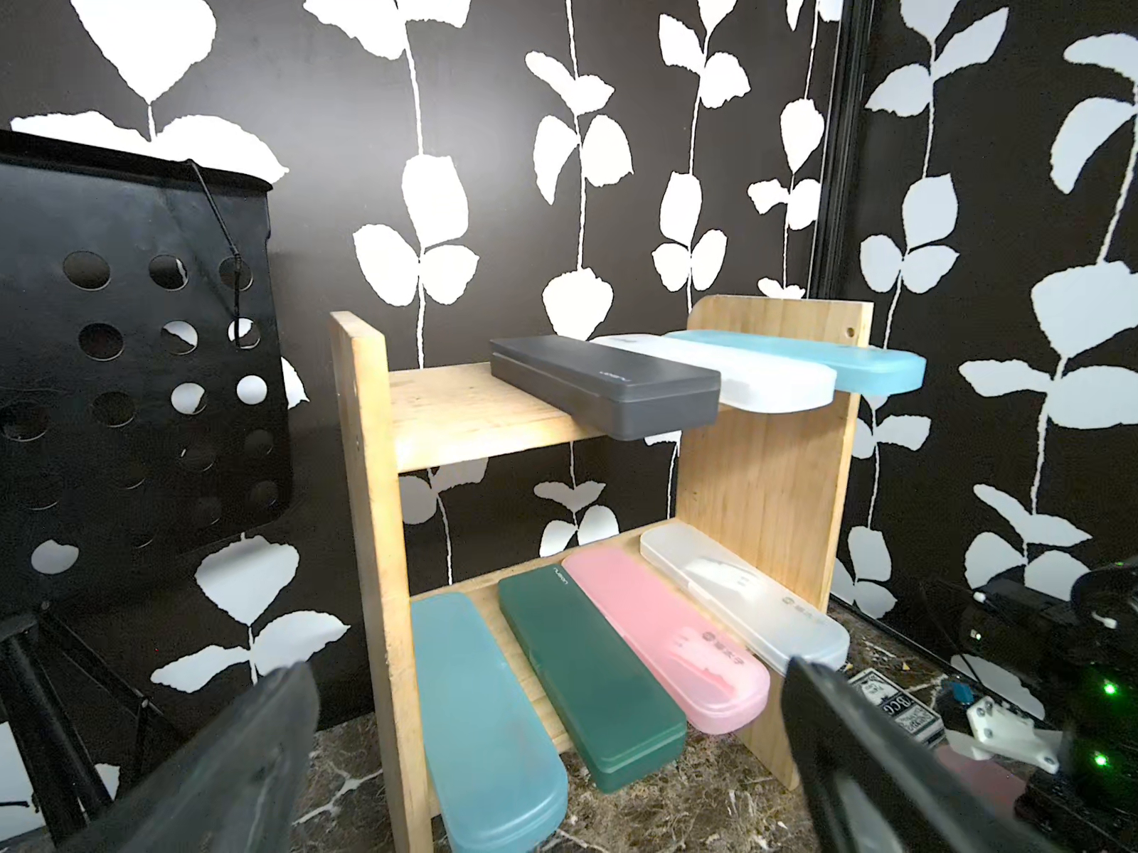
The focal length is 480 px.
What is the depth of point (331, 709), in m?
0.621
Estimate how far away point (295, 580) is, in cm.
56.9
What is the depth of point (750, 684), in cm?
34.8
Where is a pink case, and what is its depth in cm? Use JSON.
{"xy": [702, 664], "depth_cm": 36.4}
